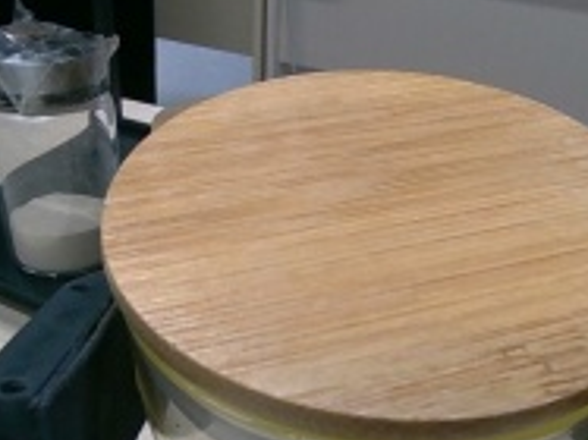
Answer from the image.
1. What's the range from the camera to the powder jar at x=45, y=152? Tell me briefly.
The distance between the lens and the powder jar at x=45, y=152 is 303 mm.
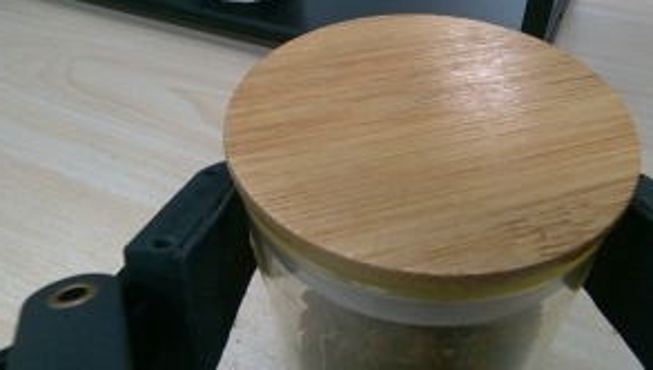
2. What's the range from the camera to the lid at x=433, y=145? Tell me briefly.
The distance between the lens and the lid at x=433, y=145 is 64 mm.
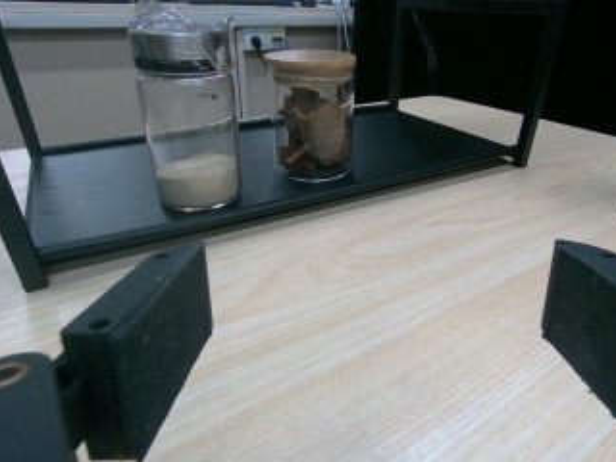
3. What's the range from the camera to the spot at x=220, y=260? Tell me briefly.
The distance between the lens and the spot at x=220, y=260 is 246 mm.
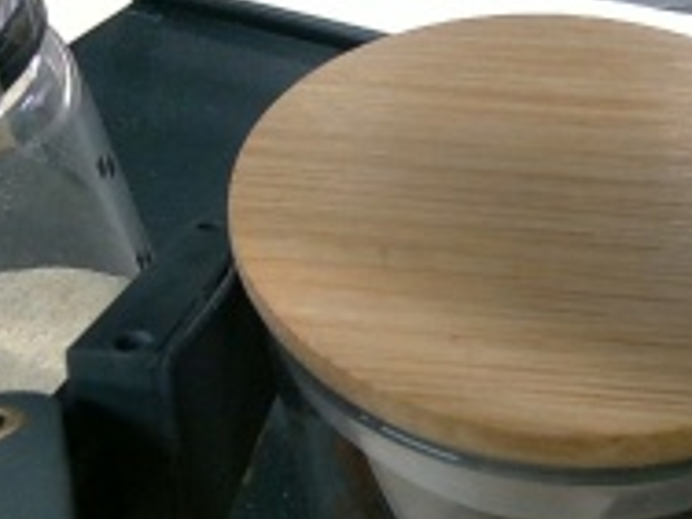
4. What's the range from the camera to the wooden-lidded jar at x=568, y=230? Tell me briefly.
The distance between the lens and the wooden-lidded jar at x=568, y=230 is 66 mm.
